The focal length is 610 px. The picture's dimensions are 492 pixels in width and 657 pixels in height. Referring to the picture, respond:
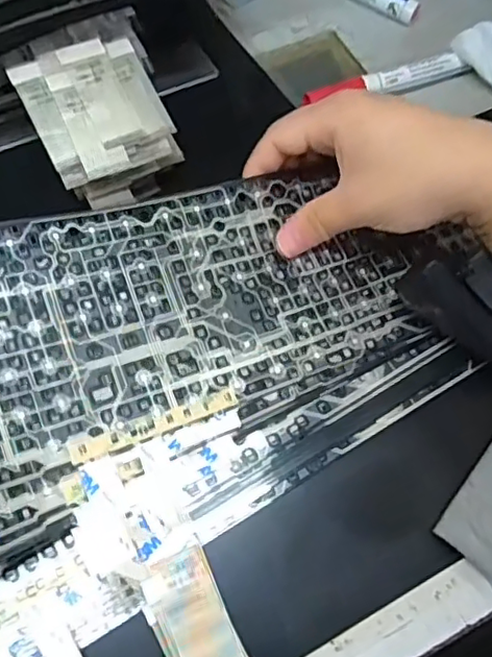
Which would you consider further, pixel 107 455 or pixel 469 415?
pixel 469 415

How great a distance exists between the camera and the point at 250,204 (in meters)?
0.355

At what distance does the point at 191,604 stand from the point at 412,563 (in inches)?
4.21

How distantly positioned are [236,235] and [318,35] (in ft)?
0.728

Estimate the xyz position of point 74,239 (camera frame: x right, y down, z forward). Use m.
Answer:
(-0.088, -0.045, 0.311)

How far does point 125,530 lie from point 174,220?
16.5 cm

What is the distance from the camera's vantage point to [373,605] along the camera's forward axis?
27.9 centimetres

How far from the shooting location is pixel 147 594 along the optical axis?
0.265 metres

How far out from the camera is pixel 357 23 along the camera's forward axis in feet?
1.592

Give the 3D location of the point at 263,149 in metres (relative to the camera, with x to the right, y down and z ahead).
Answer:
(0.010, -0.102, 0.353)

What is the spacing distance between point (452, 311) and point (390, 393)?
0.054 m

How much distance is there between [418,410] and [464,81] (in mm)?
263

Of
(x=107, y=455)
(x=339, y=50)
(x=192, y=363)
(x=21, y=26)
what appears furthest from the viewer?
(x=339, y=50)

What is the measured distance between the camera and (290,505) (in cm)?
29.7

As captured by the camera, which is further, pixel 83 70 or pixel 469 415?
pixel 83 70

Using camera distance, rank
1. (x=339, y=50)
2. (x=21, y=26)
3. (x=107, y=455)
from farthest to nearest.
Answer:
(x=339, y=50), (x=21, y=26), (x=107, y=455)

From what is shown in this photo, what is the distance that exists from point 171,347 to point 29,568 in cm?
12.4

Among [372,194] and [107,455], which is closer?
[107,455]

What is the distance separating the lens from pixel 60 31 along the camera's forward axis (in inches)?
14.58

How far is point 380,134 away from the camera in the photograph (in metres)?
0.307

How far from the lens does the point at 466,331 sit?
32.7 centimetres

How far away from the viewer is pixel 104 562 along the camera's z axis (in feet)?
0.876

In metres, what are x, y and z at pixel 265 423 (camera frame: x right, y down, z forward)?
(0.010, 0.049, 0.310)
